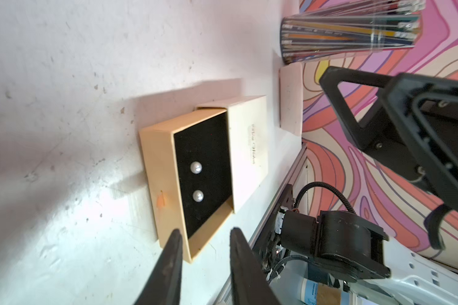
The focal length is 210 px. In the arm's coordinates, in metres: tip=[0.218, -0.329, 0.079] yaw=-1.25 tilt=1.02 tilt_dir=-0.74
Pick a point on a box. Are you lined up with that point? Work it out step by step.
Box: pixel (217, 137)
Where the gripper would land if lowered straight down: (121, 207)
Offset right in the image ≈ 0.063 m
Offset up in the image ≈ 0.039 m
Image right, in the arm's axes = (cos(yaw), sin(yaw)) = (cos(-1.25), sin(-1.25)) = (0.315, -0.949)
Image up, in the arm's axes = (-sin(yaw), cos(yaw)) = (0.949, 0.315)
Move = offset right * image right + offset up * image up = 0.063 * (0.315, -0.949) + 0.039 * (0.949, 0.315) = (0.057, -0.048) m
New position = tip + move = (0.218, -0.329) + (0.057, -0.048) = (0.275, -0.377) m
Distance to move = sqrt(0.057^2 + (-0.048)^2) = 0.075 m
Lined up (within 0.02 m)? 0.075 >= 0.02, so no
